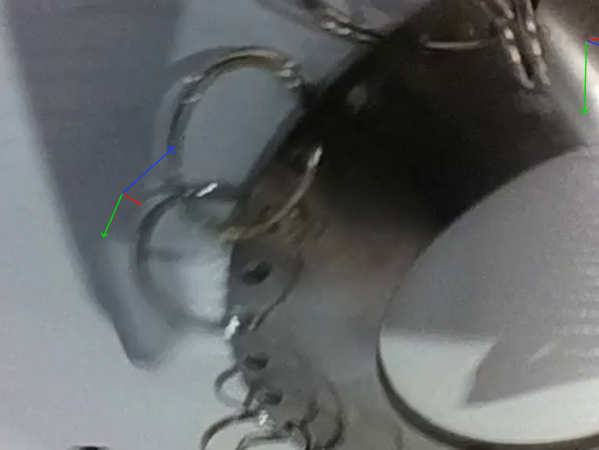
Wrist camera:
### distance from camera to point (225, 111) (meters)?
0.066 m

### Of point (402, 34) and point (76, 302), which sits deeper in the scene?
point (76, 302)

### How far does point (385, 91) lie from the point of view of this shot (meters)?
0.063 m

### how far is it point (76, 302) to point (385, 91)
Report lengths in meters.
0.067 m

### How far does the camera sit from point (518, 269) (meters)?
0.078 m

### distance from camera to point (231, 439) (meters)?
0.118 m

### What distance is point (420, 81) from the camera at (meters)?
0.062 m

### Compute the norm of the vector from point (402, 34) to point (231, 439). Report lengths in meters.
0.098 m

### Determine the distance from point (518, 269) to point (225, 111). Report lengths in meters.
0.050 m

